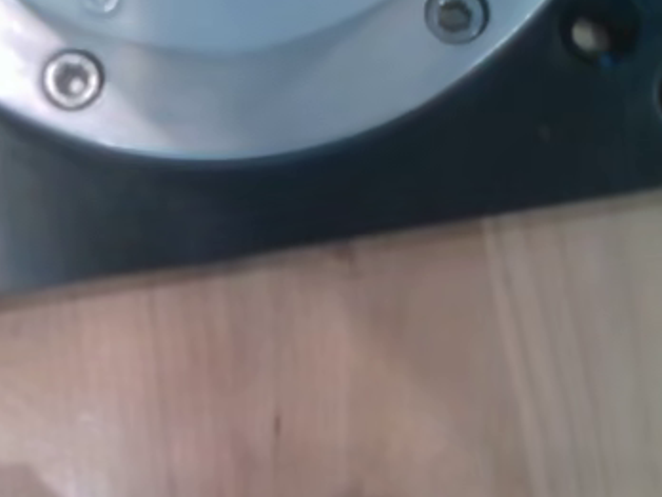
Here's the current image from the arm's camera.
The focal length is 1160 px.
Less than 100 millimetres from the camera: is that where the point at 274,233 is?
No

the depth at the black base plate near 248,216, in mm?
158

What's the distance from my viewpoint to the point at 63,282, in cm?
16.8

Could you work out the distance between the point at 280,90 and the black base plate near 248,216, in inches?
0.8

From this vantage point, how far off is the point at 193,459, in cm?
17.0

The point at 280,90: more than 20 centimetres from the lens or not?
No

